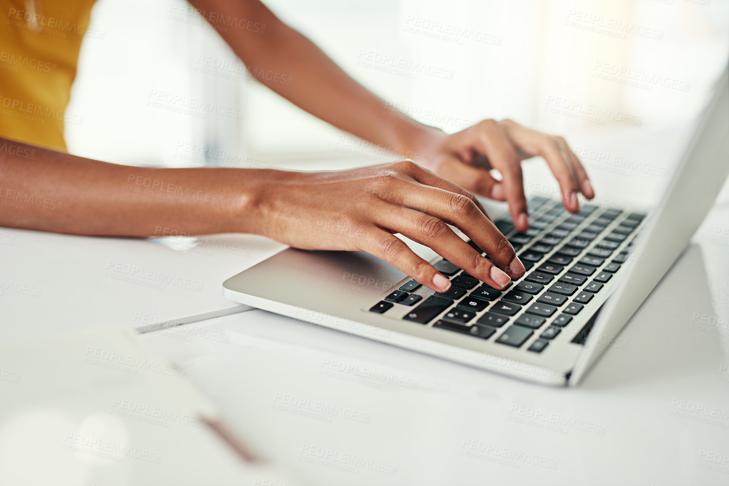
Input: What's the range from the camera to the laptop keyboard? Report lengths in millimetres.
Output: Approx. 560 mm.
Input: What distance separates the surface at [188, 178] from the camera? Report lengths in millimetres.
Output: Approx. 650 mm.
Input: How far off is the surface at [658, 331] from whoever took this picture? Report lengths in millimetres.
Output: Approx. 525 mm.
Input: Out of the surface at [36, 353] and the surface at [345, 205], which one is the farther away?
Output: The surface at [345, 205].
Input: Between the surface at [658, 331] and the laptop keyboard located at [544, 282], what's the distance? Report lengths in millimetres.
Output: Approx. 79 mm.
